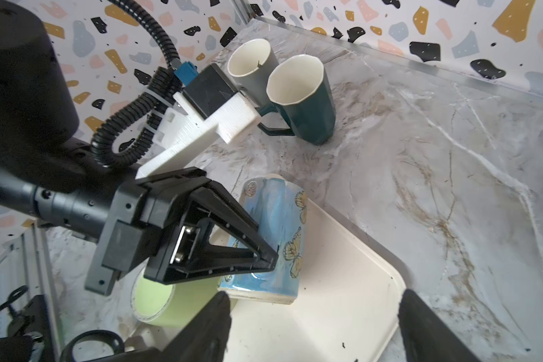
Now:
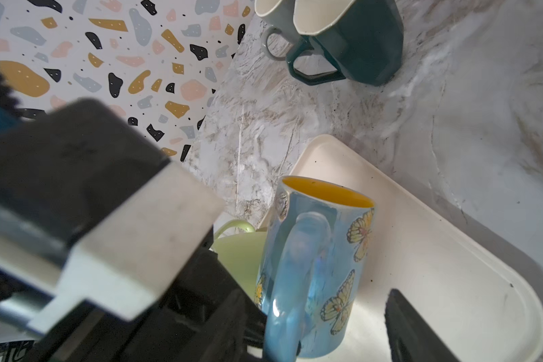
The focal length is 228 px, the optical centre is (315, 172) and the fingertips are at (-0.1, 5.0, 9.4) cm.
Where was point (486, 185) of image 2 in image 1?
[379, 216]
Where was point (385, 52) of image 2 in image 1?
[324, 125]
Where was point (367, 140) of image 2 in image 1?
[307, 182]
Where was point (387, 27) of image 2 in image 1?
[327, 110]
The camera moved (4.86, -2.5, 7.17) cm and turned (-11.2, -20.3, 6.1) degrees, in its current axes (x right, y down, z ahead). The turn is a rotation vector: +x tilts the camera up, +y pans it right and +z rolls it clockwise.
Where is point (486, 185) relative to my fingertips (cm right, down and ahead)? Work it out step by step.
Same point in image 1: (379, 216)
Lens distortion: small, but non-square pixels can throw off triangulation
Depth by eye ≈ 18.9 cm
Right of the camera = (x − centre x) × depth / focal length = (486 − 315) × 18.9 / 228 = 14.2 cm
Down from the camera = (y − centre y) × depth / focal length = (185 − 172) × 18.9 / 228 = 1.1 cm
From the fingertips = (right, down, depth) − fingertips = (14.2, 1.1, 18.9) − (-0.1, 5.0, 9.4) = (14.3, -3.9, 9.5) cm
Between the fingers? no
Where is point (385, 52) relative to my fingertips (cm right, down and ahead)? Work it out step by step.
Same point in image 1: (324, 125)
Lens distortion: small
With the camera's turn undone = (324, 125) rotated by (11.2, 20.3, -6.1) degrees = (405, 64)
Parallax in x = 405 − 385 = 20 px
Pixels from centre = 405 − 315 = 90 px
Depth = (focal length × move right − pixels from centre × move ahead) / parallax = (228 × 4.86 − 90 × 7.17) / 20 = (1108.08 − 645.3) / 20 = 462.78 / 20 = 23.1 cm
Right of the camera ≈ 7.1 cm
Down from the camera ≈ -11.4 cm
From the fingertips = (right, down, depth) − fingertips = (7.1, -11.4, 23.1) − (-0.1, 5.0, 9.4) = (7.2, -16.4, 13.7) cm
Between the fingers? no
